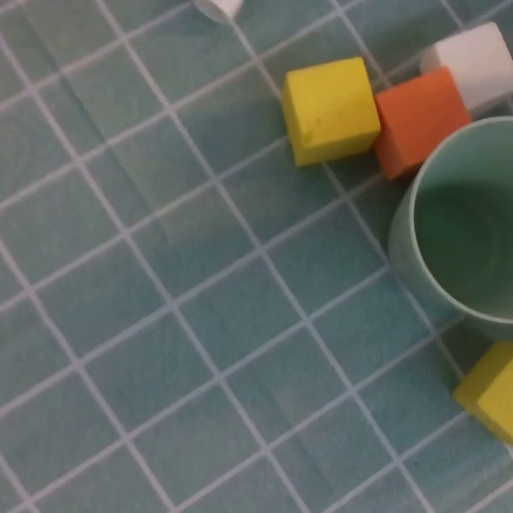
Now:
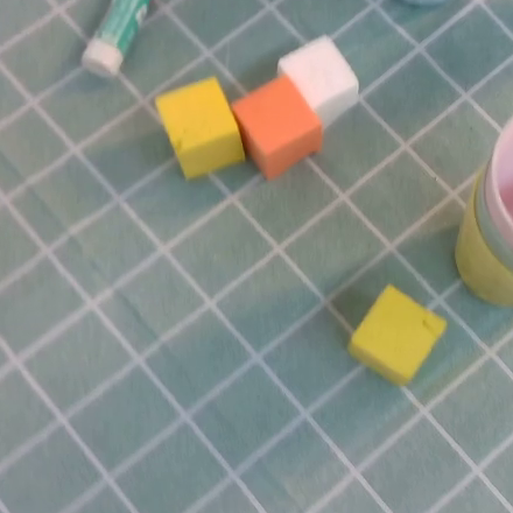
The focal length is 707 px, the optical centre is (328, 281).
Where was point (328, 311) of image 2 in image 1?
[436, 347]
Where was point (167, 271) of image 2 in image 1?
[262, 276]
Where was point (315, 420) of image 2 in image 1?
[407, 469]
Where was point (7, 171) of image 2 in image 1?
[83, 124]
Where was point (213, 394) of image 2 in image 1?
[301, 427]
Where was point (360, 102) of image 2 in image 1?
[507, 102]
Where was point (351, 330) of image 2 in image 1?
[460, 373]
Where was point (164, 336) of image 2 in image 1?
[252, 354]
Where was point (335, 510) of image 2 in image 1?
out of view
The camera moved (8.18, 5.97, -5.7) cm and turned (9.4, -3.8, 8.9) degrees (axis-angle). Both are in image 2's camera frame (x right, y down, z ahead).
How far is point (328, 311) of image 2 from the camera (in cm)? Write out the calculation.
Same point in image 1: (436, 347)
Lens distortion: small
Corrected for the turn = (436, 347) rotated by (-9.4, 3.8, -8.9) degrees = (507, 446)
Shift in x = 507 - 328 = 179 px
Pixels from centre = 507 - 328 = 179 px
Depth = (focal length * move right - pixels from centre * move ahead) / shift = (707 * 8.18 - 179 * (-5.7)) / 179 = (5783.26 - (-1020.3)) / 179 = 6803.56 / 179 = 38.0 cm
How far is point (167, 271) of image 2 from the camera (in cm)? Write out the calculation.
Same point in image 1: (262, 276)
Lens distortion: small
Corrected for the turn = (262, 276) rotated by (-9.4, 3.8, -8.9) degrees = (318, 399)
Shift in x = 318 - 167 = 151 px
Pixels from centre = 318 - 328 = -10 px
Depth = (focal length * move right - pixels from centre * move ahead) / shift = (707 * 8.18 - (-10) * (-5.7)) / 151 = (5783.26 - 57) / 151 = 5726.26 / 151 = 37.9 cm
